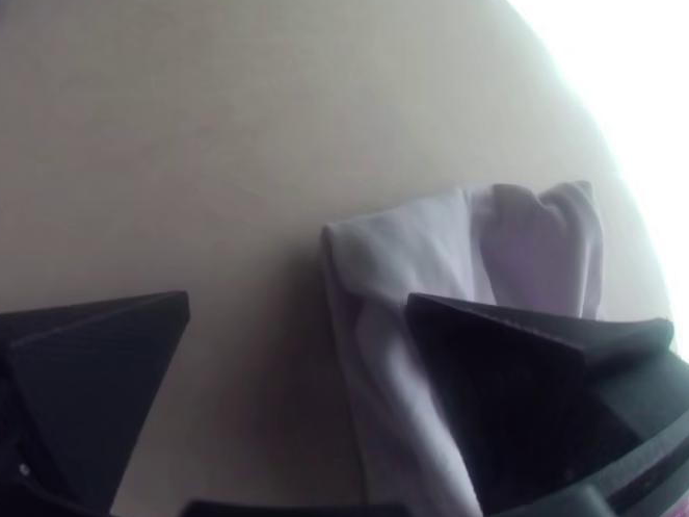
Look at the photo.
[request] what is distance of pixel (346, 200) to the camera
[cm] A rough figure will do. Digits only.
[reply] 19
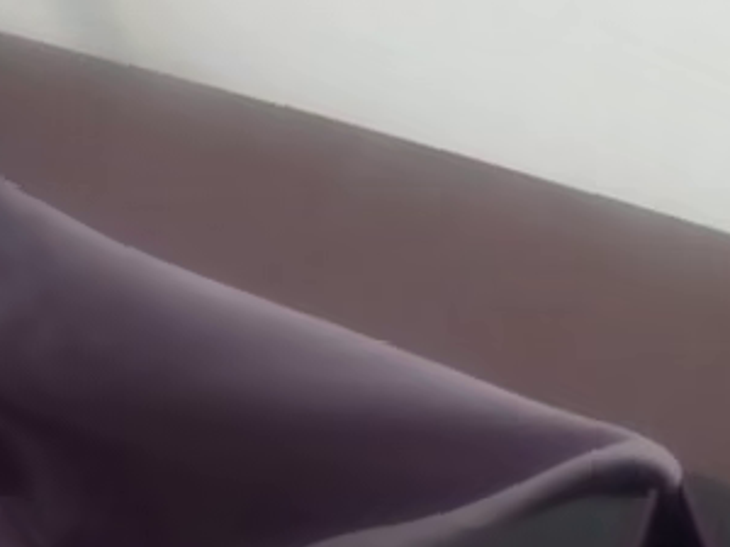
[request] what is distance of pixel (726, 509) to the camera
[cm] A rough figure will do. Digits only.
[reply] 7
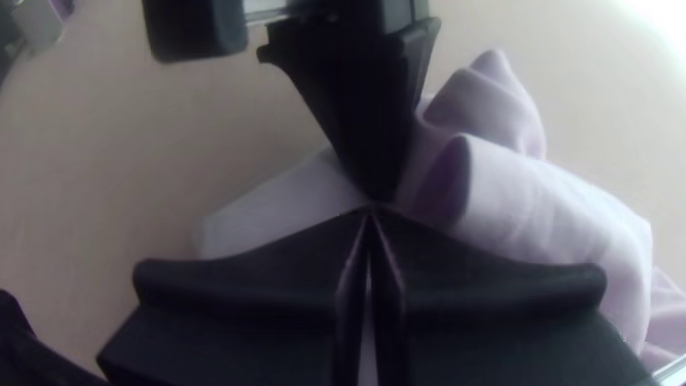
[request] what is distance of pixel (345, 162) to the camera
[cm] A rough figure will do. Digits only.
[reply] 14
